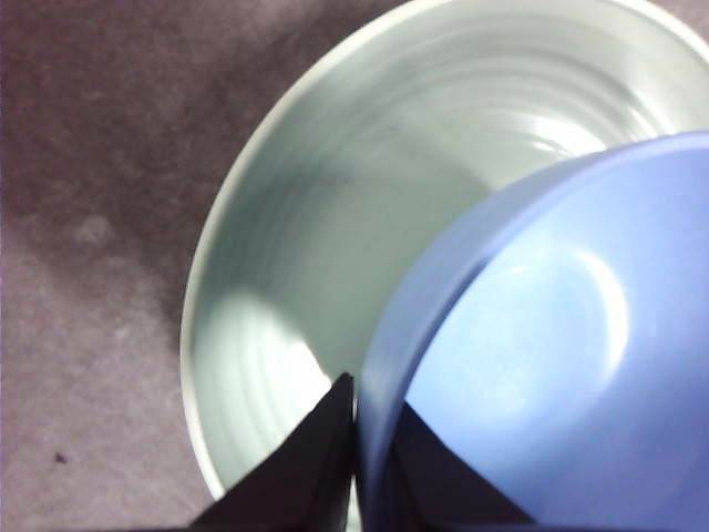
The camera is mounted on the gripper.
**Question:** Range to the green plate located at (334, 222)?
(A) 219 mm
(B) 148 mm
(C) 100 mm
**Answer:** B

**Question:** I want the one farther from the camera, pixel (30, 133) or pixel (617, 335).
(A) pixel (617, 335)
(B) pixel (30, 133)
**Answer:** A

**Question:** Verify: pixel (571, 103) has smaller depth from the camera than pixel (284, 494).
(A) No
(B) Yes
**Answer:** A

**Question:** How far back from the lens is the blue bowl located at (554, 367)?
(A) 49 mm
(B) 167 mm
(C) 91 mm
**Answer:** B

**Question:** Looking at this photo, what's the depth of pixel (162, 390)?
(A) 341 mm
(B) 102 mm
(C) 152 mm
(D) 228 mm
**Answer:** C

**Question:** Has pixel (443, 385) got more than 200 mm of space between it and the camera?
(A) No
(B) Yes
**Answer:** A

